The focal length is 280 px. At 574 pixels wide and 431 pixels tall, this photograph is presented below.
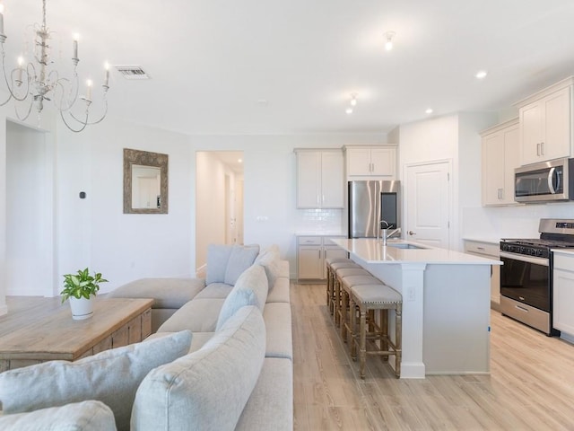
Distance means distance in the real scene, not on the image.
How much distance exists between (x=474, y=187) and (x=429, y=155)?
828 mm

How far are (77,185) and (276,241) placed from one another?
343cm

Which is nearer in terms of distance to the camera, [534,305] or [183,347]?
[183,347]

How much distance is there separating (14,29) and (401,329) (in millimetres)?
4094

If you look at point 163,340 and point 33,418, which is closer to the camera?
point 33,418

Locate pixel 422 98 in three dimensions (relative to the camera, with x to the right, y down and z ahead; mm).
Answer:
(1855, -1598, 3844)

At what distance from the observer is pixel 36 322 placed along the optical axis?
6.53ft

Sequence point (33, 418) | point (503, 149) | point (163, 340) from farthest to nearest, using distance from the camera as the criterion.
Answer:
point (503, 149) > point (163, 340) > point (33, 418)

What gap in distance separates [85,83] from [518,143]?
5.52 m

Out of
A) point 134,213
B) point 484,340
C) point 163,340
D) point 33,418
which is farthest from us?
point 134,213

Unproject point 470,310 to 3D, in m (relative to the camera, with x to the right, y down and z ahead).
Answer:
(1.46, 0.75, 2.24)

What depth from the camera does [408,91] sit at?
362 centimetres

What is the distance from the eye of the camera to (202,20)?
7.55 feet

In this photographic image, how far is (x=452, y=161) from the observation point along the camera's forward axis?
4363mm

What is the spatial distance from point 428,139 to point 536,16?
243cm

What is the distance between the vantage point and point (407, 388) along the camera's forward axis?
2066 millimetres

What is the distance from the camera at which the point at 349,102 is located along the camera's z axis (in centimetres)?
398

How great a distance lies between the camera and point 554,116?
3.06 metres

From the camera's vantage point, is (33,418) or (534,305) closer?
(33,418)

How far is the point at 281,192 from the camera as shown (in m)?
5.47

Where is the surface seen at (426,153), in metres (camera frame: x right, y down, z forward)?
(2.30, -1.03, 4.64)

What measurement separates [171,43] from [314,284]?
4.07m

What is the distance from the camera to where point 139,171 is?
4926 mm
